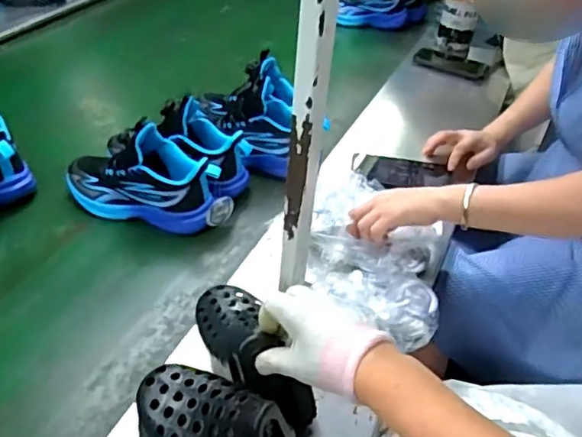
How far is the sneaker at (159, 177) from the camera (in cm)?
85.5
